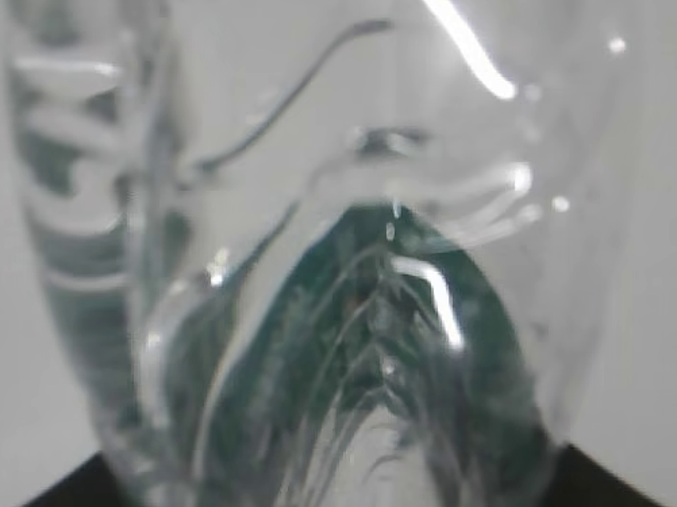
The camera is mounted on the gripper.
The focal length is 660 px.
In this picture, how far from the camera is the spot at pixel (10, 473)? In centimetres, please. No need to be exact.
The camera is 45 centimetres from the spot at pixel (10, 473).
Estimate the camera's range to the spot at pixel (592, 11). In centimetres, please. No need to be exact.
It's about 35 centimetres away.
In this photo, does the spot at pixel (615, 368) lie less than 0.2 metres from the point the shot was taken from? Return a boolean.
False
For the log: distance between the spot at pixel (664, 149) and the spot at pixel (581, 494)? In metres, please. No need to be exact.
0.32 metres
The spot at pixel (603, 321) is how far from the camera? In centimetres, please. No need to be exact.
Maybe 35 centimetres.
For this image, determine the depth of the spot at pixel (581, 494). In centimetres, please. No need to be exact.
It's about 7 centimetres away.
